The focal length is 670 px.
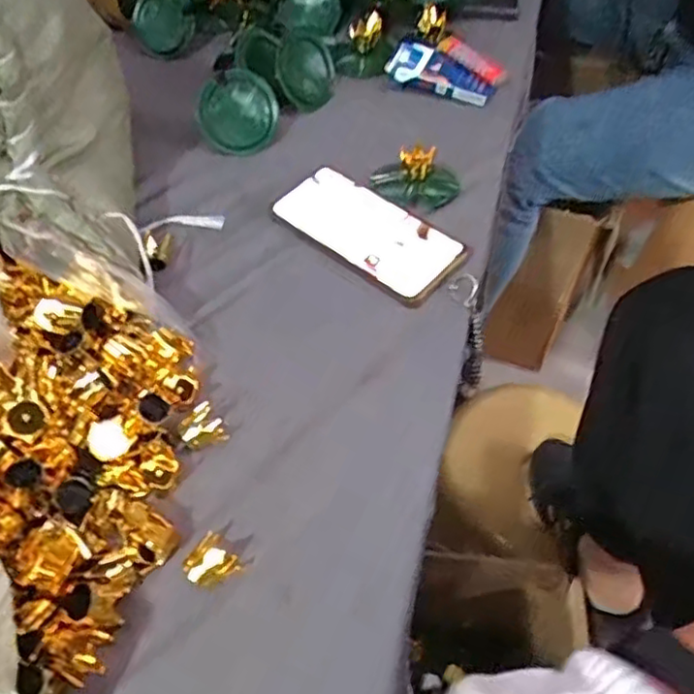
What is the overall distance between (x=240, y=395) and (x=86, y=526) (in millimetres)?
135

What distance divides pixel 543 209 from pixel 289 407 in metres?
0.72

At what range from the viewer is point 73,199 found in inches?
19.58

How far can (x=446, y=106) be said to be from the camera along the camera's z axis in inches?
27.39

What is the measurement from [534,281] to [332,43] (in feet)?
2.14

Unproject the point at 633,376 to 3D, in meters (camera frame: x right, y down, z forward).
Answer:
(0.202, 0.021, 0.470)

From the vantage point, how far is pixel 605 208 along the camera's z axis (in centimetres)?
104.1

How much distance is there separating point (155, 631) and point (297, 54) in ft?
1.79

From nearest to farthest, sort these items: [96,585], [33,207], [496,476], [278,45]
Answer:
[96,585], [33,207], [278,45], [496,476]

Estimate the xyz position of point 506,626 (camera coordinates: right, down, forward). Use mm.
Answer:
(206, 361, 860)

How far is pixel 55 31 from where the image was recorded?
1.518 feet

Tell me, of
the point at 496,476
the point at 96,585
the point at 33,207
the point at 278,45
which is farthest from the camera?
the point at 496,476

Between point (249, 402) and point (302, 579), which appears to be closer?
point (302, 579)

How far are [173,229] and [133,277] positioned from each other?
0.11m

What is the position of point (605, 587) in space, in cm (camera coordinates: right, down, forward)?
(27.9, 26.1, 72.0)

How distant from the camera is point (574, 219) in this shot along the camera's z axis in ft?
3.50

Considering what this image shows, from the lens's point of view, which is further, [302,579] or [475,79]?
[475,79]

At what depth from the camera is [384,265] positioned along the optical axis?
538 millimetres

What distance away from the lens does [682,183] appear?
0.98 meters

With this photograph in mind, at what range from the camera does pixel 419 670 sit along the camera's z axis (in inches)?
35.69

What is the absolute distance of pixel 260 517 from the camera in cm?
42.0

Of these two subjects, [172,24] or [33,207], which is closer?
[33,207]

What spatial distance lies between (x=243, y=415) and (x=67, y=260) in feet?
0.56
